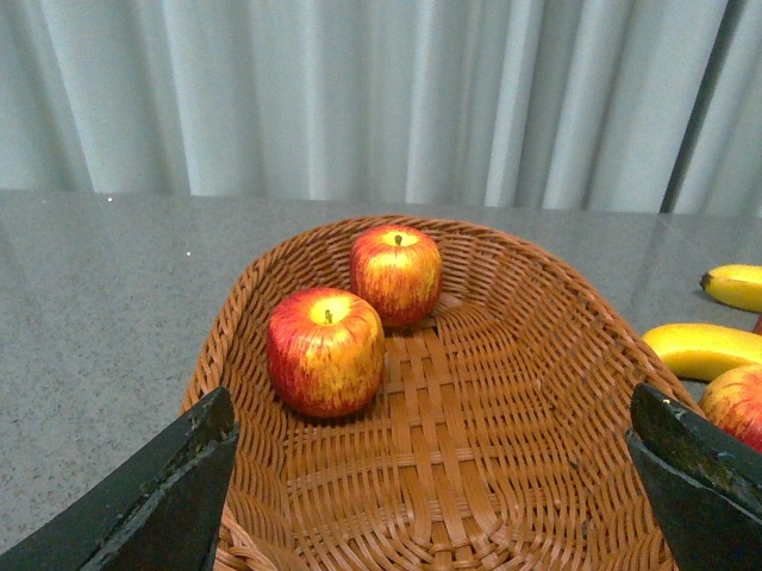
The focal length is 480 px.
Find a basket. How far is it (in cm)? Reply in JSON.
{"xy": [485, 458], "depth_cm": 26.1}
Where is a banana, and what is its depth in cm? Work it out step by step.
Position in the image: (734, 284)
Endpoints: (731, 264), (731, 305)
Apparent size = 305 - 264 = 41 px
Real size: about 3.7 cm
Depth = focal length * real size / apparent size = 480 * 3.7 / 41 = 43.3 cm
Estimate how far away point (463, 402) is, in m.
0.300
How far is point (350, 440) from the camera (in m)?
0.270
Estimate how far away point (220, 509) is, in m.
0.087
